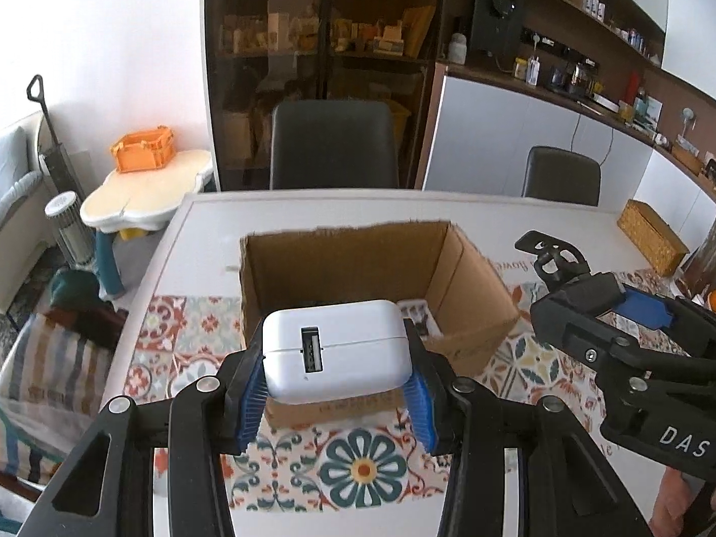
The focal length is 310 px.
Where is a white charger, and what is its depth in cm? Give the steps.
Position in the image: (336, 349)
Edge pixels: (263, 360), (408, 344)
Apparent size = √((408 − 263)² + (360 − 344)²) = 146 px
Real size ≈ 4.3 cm
Distance = focal length × real size / apparent size = 310 × 4.3 / 146 = 9.1 cm
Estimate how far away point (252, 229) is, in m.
0.566
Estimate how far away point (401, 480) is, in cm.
25.5
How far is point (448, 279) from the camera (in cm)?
36.3
